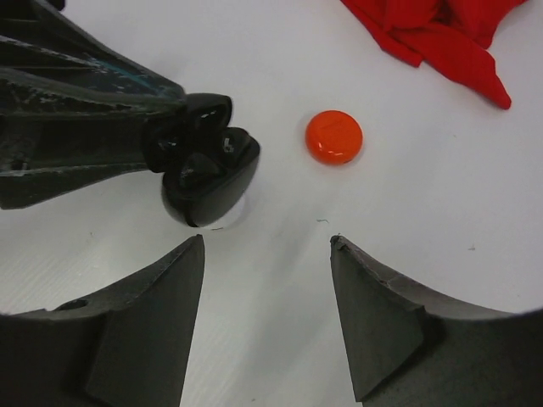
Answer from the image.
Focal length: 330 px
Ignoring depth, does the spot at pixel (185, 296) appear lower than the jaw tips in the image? yes
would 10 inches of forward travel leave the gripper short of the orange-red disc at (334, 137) no
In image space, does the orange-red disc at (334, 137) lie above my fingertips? yes
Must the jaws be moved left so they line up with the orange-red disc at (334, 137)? no
